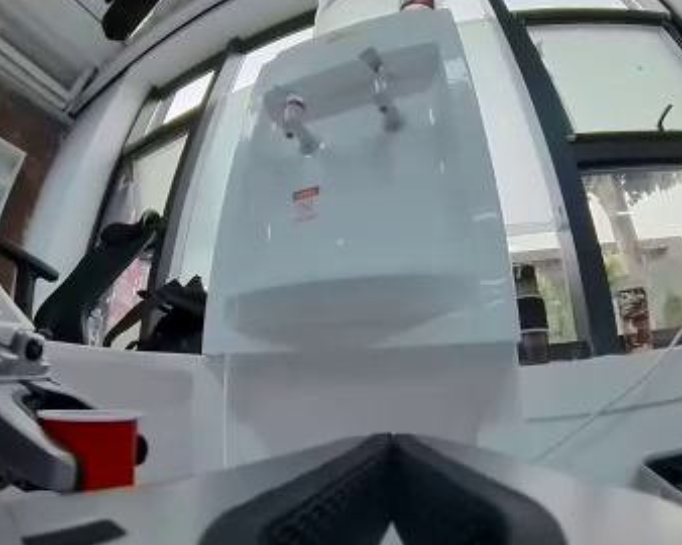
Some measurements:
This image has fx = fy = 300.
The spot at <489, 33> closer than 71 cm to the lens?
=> no
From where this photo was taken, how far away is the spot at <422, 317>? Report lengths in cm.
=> Roughly 21.1 cm from the viewpoint.
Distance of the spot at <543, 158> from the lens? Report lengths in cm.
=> Around 80.7 cm.
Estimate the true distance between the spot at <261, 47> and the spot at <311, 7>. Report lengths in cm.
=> Best guess: 43.5 cm.
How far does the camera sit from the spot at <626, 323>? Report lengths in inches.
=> 20.9 in or so.
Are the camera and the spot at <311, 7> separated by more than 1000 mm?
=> yes
